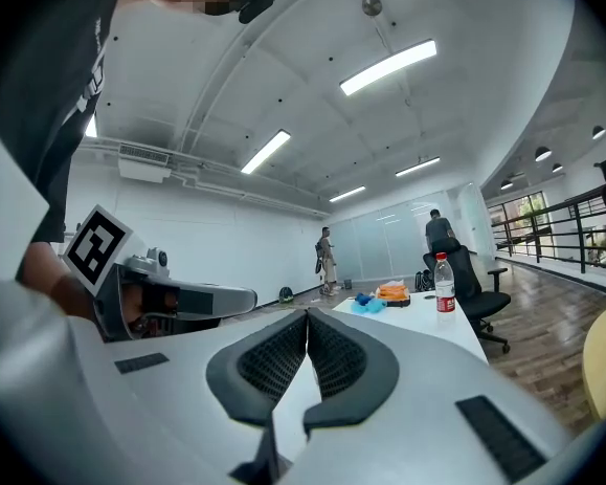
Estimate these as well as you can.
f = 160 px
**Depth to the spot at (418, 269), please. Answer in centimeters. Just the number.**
417

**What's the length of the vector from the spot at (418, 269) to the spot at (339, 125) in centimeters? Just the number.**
456

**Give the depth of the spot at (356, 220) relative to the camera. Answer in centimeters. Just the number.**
556

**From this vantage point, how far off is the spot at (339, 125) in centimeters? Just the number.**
287

